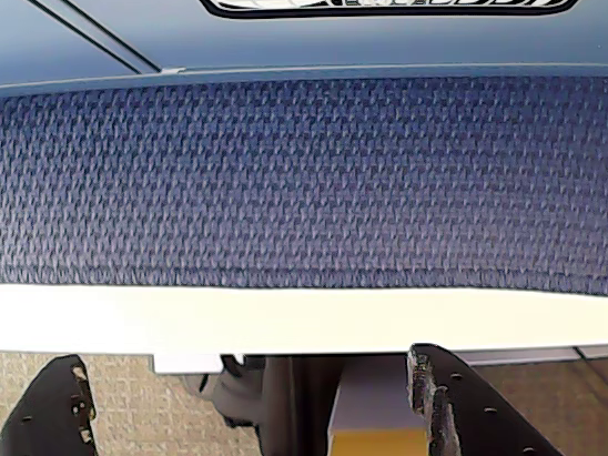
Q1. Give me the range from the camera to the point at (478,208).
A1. Approx. 276mm.

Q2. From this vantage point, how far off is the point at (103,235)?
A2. Approx. 291mm.

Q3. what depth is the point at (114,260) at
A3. Approx. 292mm.

